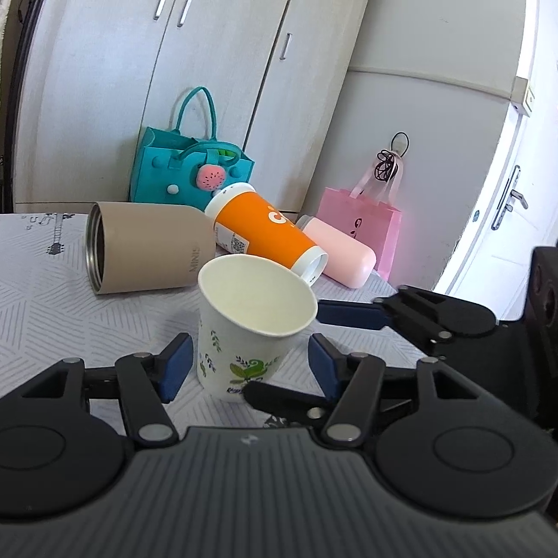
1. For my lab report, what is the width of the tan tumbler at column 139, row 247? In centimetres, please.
7.1
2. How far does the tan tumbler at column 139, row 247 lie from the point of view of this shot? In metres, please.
0.232
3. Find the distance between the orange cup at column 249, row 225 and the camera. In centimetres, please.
34.7
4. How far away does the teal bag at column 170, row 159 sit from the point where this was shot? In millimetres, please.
701
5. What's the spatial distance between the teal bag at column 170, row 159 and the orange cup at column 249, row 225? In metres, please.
0.444
